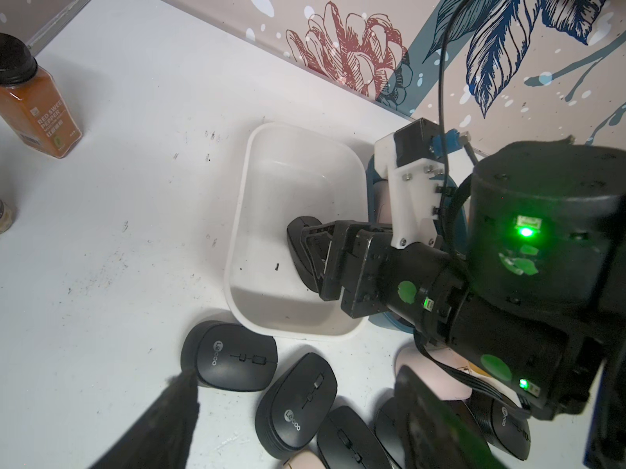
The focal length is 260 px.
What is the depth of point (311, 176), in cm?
40.6
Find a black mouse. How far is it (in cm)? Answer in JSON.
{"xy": [232, 357], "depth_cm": 26.0}
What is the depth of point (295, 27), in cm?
48.8
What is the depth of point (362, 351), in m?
0.335
